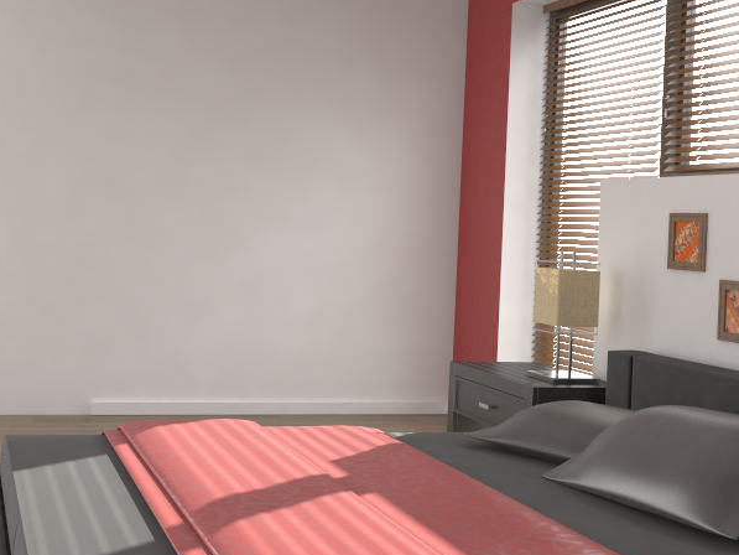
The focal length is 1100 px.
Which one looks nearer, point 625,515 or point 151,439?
point 625,515

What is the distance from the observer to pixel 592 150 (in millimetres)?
5037

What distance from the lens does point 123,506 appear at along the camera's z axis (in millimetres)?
2491

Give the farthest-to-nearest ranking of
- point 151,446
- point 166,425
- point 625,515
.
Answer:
1. point 166,425
2. point 151,446
3. point 625,515

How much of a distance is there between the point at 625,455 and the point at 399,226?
10.1 feet

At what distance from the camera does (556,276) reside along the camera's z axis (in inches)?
165

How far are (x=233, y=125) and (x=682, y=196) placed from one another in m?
2.35

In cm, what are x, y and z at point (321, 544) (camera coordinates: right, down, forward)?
(-9, 51, 213)

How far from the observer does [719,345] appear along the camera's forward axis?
12.4 ft

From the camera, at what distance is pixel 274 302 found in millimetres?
5575

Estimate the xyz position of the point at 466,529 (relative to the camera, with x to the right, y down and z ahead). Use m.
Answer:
(0.20, 0.53, 2.39)

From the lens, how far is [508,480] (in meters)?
3.02

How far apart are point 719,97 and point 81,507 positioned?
299 cm

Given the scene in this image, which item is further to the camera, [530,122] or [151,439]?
[530,122]

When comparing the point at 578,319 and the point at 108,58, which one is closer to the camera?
the point at 578,319

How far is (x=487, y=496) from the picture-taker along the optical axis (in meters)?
2.64

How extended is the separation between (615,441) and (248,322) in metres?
2.89

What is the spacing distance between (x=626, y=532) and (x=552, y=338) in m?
2.78

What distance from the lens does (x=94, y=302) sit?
5254 millimetres

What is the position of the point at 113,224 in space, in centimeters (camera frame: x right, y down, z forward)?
(-125, -25, 526)

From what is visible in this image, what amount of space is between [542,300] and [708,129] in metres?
0.91

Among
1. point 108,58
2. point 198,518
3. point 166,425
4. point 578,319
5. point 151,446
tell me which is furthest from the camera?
point 108,58

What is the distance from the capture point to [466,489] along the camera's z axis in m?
2.70
